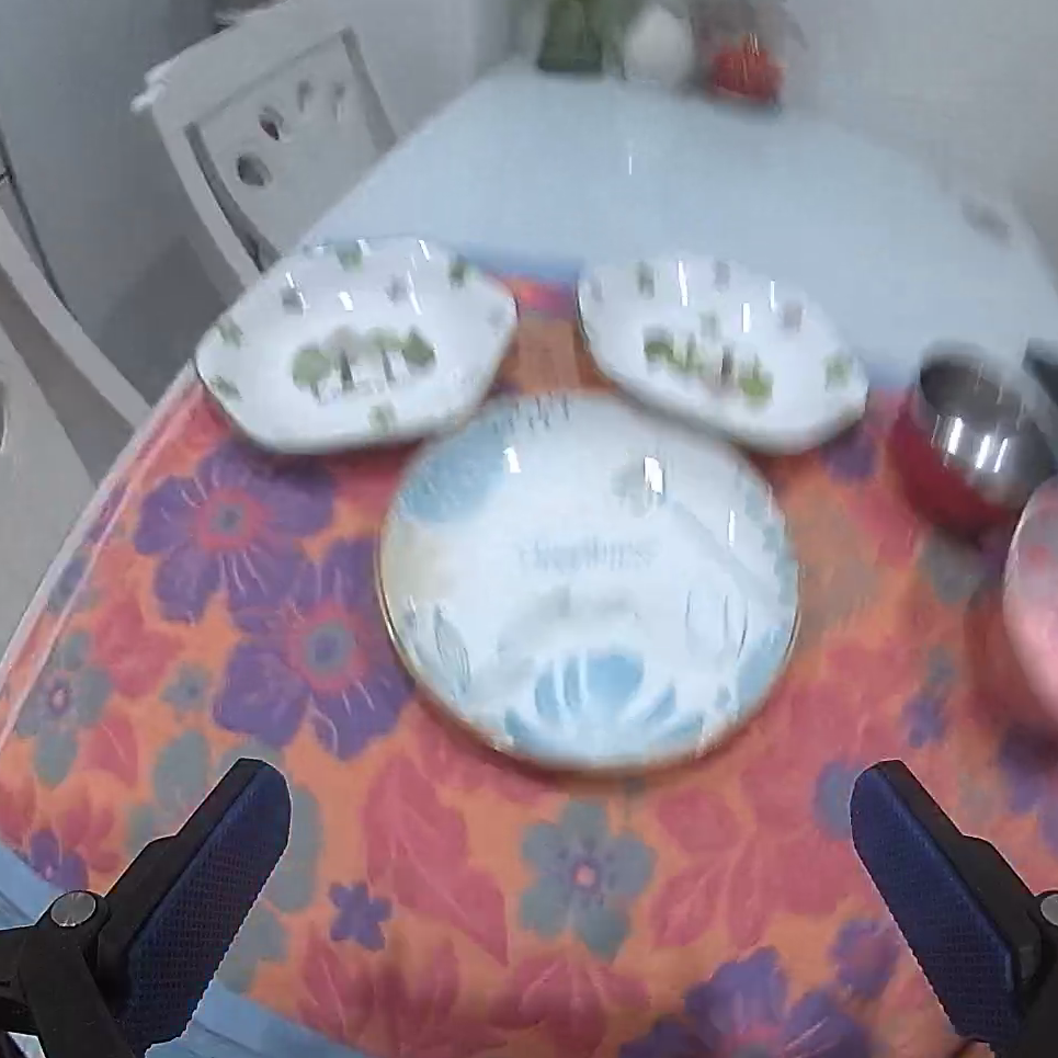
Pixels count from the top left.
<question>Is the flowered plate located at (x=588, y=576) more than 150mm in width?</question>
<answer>yes</answer>
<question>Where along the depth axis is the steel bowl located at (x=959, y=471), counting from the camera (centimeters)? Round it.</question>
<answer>33cm</answer>
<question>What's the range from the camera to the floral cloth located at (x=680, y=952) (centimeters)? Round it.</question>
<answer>25cm</answer>
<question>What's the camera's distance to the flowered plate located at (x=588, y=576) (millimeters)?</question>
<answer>332mm</answer>
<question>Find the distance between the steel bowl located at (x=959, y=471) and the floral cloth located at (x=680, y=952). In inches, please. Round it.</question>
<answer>11in</answer>
